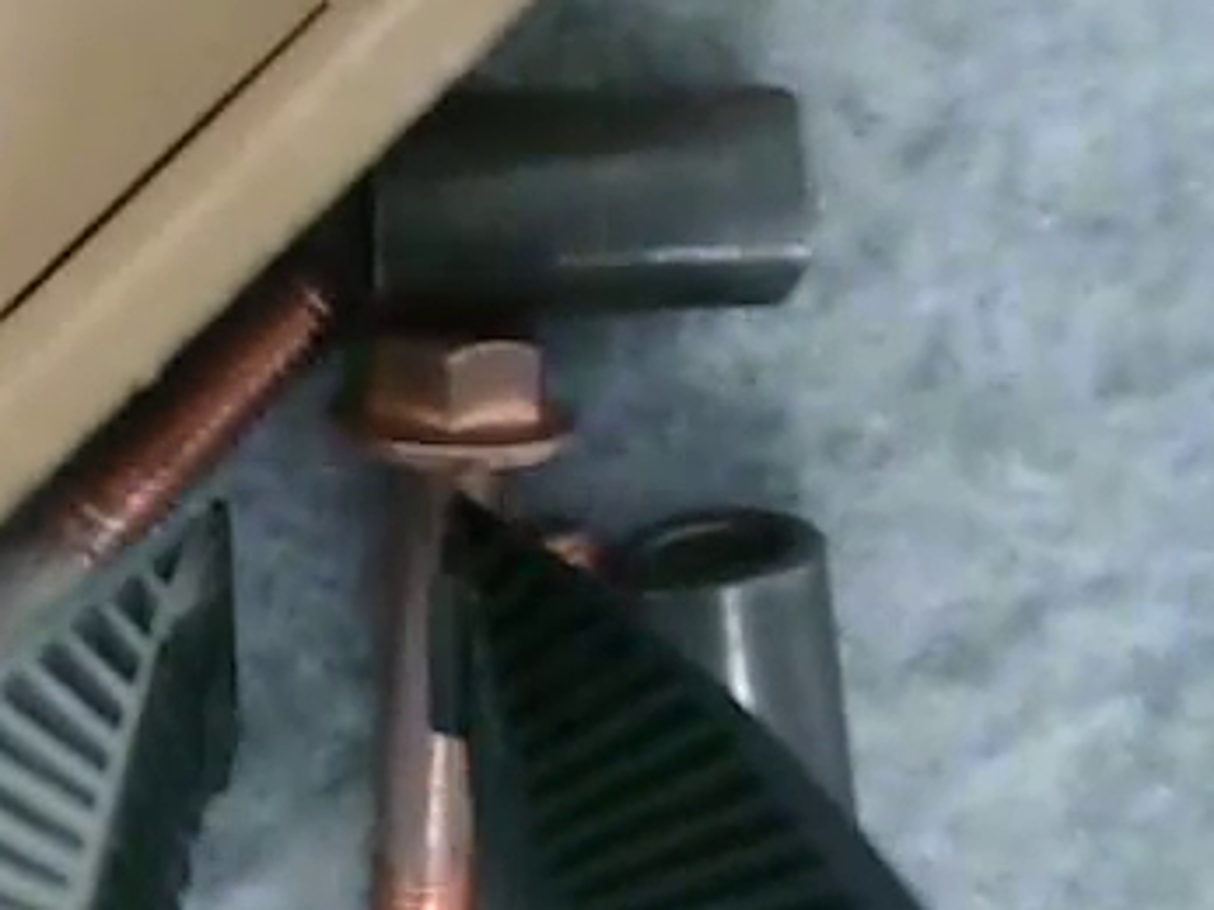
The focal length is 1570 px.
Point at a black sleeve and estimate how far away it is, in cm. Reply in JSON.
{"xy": [589, 204], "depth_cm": 12.3}
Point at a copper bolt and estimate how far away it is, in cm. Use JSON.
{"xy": [414, 838], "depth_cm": 14.0}
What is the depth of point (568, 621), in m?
0.11
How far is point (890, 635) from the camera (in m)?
0.15
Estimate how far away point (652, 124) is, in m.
0.12
